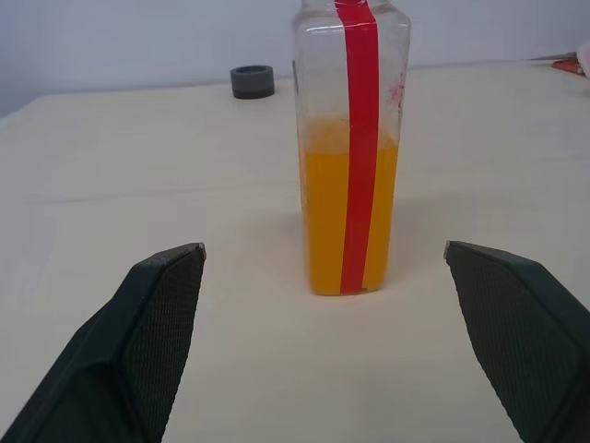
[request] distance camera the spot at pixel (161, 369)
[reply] 7 centimeters
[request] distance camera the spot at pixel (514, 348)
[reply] 7 centimeters
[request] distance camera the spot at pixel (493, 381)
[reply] 8 centimeters
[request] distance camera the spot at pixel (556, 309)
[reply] 6 centimeters
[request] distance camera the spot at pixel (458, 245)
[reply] 10 centimeters
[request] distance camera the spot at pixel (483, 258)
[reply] 9 centimeters
